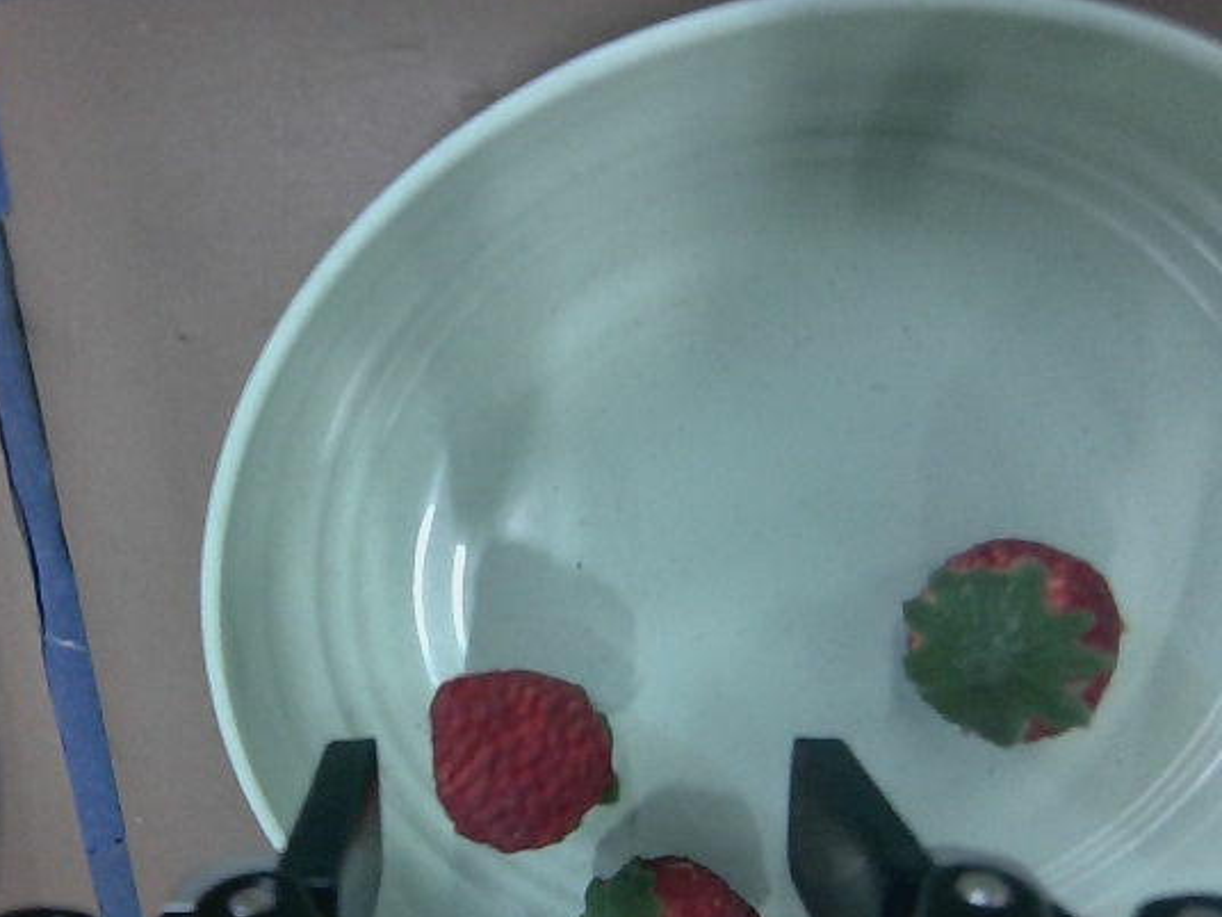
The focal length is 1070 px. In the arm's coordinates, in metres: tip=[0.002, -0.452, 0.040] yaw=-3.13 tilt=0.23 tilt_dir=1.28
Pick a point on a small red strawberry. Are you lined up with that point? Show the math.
Small red strawberry: pixel (520, 735)
Going straight down, the gripper lands at: (592, 659)
Error right in the image ≈ -0.012 m
Error up in the image ≈ -0.004 m
Image right, in the arm's axes = (cos(yaw), sin(yaw)) = (cos(-3.13), sin(-3.13)) = (-1.000, -0.012)
Image up, in the arm's axes = (-sin(yaw), cos(yaw)) = (0.012, -1.000)
Move = error right * image right + error up * image up = -0.012 * (-1.000, -0.012) + (-0.004) * (0.012, -1.000) = (0.012, 0.004) m
Target = tip + move = (0.002, -0.452) + (0.012, 0.004) = (0.014, -0.448) m
Distance to move = sqrt(0.012^2 + 0.004^2) = 0.013 m
Lined up (within 0.02 m)? 0.013 < 0.02, so yes
